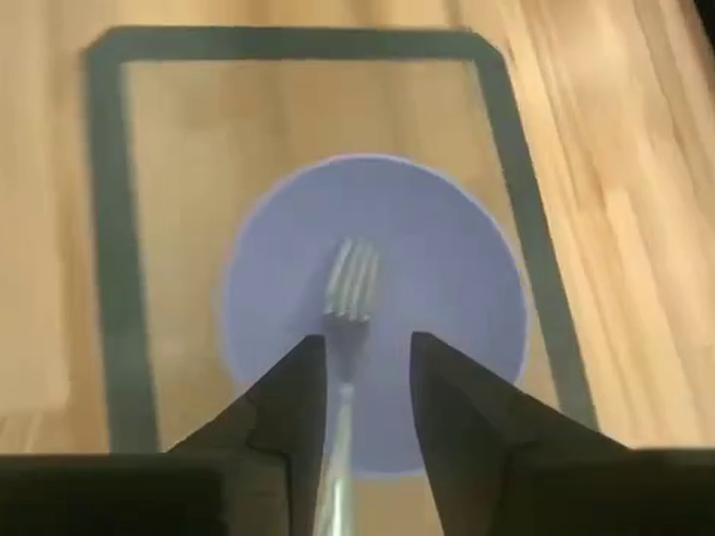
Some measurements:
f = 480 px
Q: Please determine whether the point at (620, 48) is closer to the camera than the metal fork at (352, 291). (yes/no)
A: No.
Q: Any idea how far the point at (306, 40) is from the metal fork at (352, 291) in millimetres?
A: 178
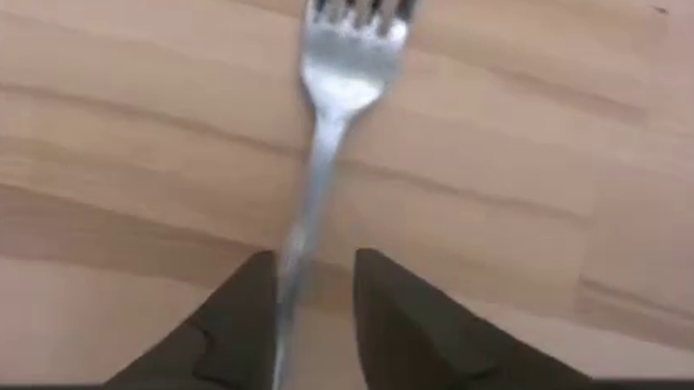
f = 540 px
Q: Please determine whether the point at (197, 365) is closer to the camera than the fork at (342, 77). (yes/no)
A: Yes.
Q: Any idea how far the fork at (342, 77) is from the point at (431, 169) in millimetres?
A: 35
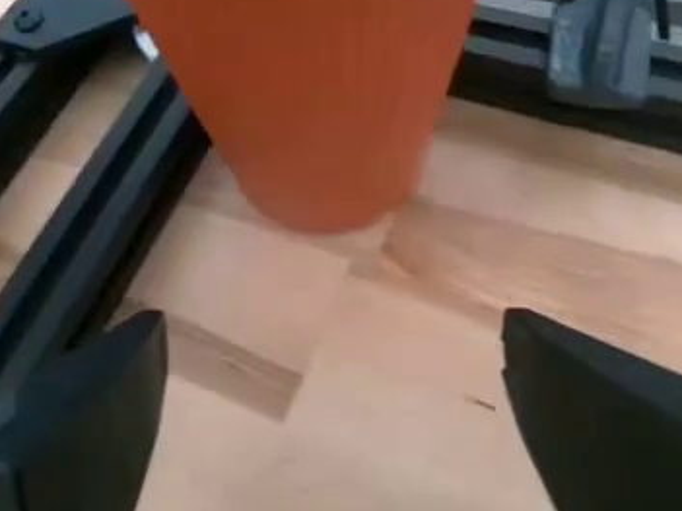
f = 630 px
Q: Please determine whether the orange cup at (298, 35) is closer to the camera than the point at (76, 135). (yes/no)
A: Yes.
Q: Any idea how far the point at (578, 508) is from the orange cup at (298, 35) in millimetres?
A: 80
